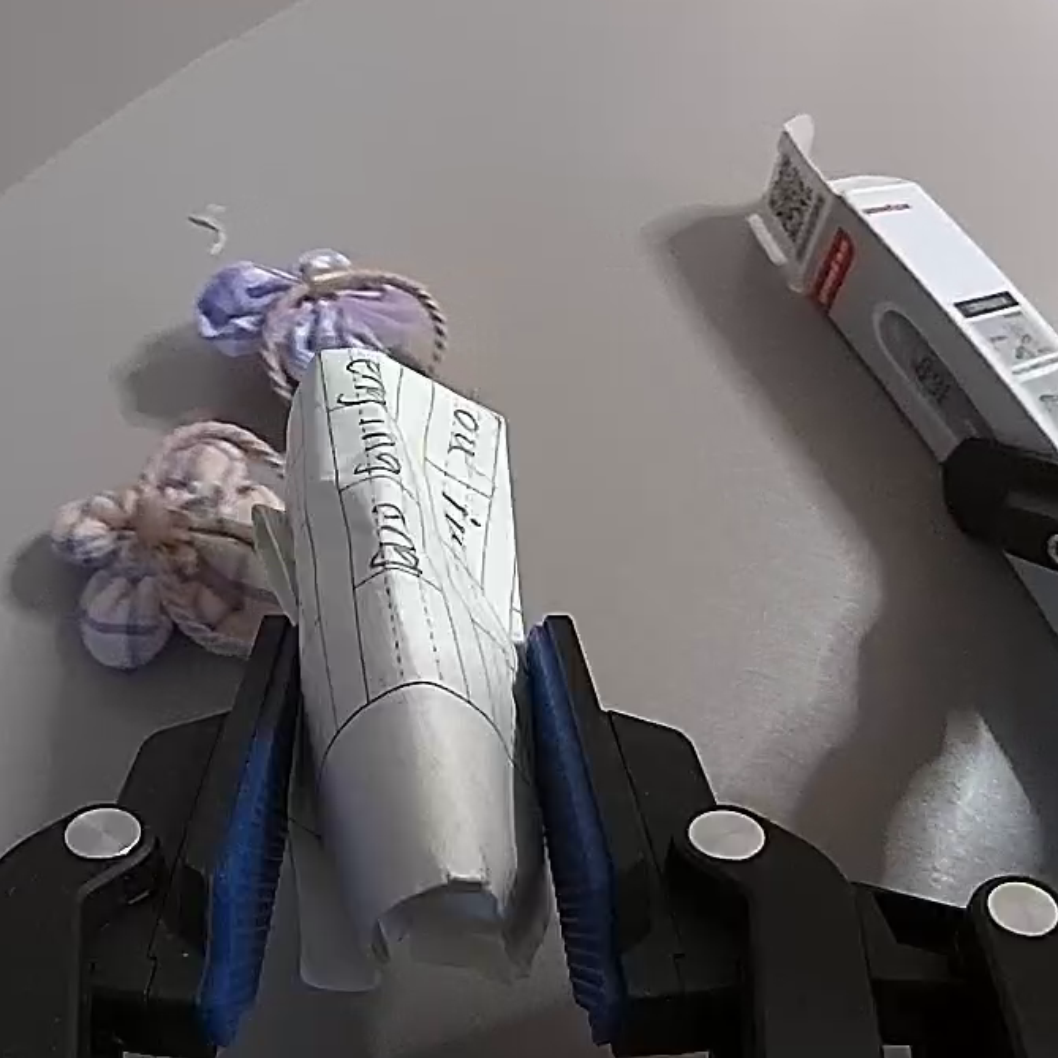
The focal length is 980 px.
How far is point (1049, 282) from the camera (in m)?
0.219
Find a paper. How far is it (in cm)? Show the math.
Pixel: (394, 563)
Edge pixels: (302, 673), (518, 655)
Size in pixels = sqrt((518 - 302)^2 + (673 - 655)^2) = 217 px
True size ≈ 2.4 cm
Depth = focal length * true size / size in pixels = 980 * 2.4 / 217 = 10.8 cm
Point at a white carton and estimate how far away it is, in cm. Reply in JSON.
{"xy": [930, 313], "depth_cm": 16.8}
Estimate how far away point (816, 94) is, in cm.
26.8
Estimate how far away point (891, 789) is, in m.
0.135
